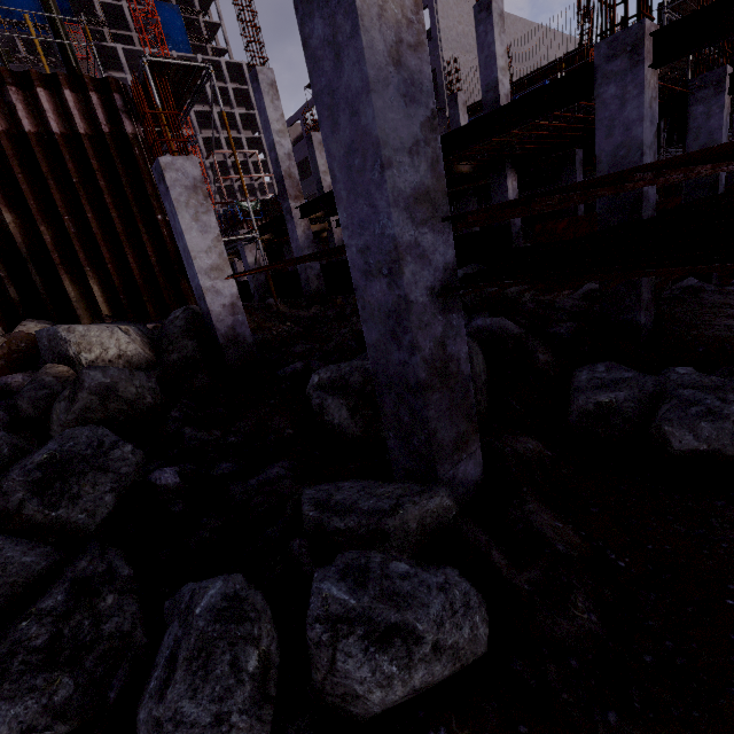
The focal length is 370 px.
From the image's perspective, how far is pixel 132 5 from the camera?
59250mm

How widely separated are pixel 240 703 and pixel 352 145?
10.5 feet

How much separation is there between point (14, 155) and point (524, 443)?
38.5 ft

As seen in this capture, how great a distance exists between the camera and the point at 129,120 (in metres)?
9.30

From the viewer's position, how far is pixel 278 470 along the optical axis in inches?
155

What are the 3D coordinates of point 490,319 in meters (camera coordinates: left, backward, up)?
(-2.20, -6.55, 0.85)

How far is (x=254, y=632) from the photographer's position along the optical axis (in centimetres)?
189

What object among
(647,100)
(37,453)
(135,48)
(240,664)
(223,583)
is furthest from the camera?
(135,48)

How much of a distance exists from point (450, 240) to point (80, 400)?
4.79 meters

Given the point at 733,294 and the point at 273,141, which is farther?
the point at 273,141

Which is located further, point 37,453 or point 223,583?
point 37,453

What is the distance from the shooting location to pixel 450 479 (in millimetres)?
3199

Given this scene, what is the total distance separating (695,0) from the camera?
37.4 ft

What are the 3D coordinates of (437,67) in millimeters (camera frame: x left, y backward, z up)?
(-5441, -28312, 23137)

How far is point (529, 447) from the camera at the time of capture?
4207mm

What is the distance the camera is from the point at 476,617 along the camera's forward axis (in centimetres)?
188

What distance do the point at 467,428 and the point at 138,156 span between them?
10969 millimetres

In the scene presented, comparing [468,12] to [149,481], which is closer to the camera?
[149,481]

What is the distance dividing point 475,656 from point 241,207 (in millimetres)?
39206

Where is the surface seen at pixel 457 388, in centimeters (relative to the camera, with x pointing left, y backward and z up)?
(-77, -312, -18)

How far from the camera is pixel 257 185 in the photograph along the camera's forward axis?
7038 cm

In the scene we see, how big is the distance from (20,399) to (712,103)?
1394cm

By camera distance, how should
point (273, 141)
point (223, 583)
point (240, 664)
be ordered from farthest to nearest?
point (273, 141) > point (223, 583) > point (240, 664)
